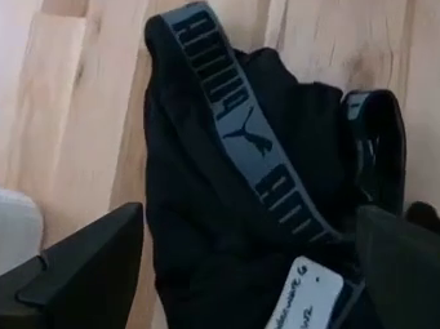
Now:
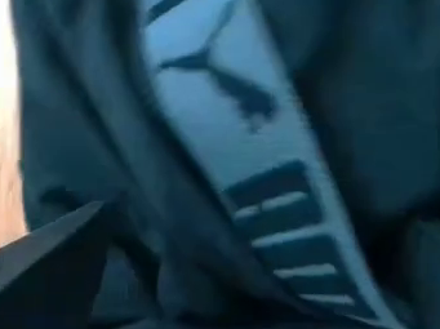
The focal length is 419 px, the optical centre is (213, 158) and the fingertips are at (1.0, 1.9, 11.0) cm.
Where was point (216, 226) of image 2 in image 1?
[251, 203]
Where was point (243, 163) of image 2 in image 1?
[261, 171]
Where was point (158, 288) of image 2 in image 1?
[217, 244]
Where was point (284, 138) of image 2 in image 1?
[275, 157]
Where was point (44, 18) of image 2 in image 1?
[169, 122]
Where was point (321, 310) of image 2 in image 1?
[300, 238]
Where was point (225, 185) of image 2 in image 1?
[255, 184]
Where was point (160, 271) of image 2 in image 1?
[220, 237]
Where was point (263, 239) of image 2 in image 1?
[273, 205]
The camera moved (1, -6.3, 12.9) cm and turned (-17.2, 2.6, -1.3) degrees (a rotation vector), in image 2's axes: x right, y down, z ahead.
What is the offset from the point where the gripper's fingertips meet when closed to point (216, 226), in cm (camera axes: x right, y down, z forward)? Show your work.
Same point in image 1: (251, 203)
Lens distortion: small
Without the rotation = (251, 203) rotated by (17.2, -2.6, 1.3) degrees = (233, 77)
Parallax in y = 77 - 226 = -149 px
Pixels from centre = 77 - 158 = -81 px
Depth = (focal length * move down - pixels from centre * move ahead) / parallax = (419 * (-6.3) - (-81) * 12.9) / (-149) = (-2639.7 - (-1044.9)) / (-149) = -1594.8 / (-149) = 10.7 cm
Right of the camera = (x - centre x) * depth / focal length = (216 - 213) * 10.7 / 419 = 0.1 cm
Down from the camera = (y - centre y) * depth / focal length = (226 - 158) * 10.7 / 419 = 1.7 cm
From the fingertips = (right, down, depth) - fingertips = (0.1, 1.7, 10.7) - (1.0, 1.9, 11.0) = (-0.9, -0.2, -0.3) cm
Would closing now pinch that exact spot? yes
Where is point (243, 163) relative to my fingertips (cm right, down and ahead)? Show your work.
Same point in image 1: (261, 171)
Lens distortion: small
Without the rotation = (261, 171) rotated by (17.2, -2.6, 1.3) degrees = (244, 44)
Parallax in y = 44 - 163 = -119 px
Pixels from centre = 44 - 158 = -114 px
Depth = (focal length * move down - pixels from centre * move ahead) / parallax = (419 * (-6.3) - (-114) * 12.9) / (-119) = (-2639.7 - (-1470.6)) / (-119) = -1169.1 / (-119) = 9.8 cm
Right of the camera = (x - centre x) * depth / focal length = (243 - 213) * 9.8 / 419 = 0.7 cm
Down from the camera = (y - centre y) * depth / focal length = (163 - 158) * 9.8 / 419 = 0.1 cm
From the fingertips = (right, down, depth) - fingertips = (0.7, 0.1, 9.8) - (1.0, 1.9, 11.0) = (-0.3, -1.8, -1.2) cm
Would closing now pinch that exact spot? no
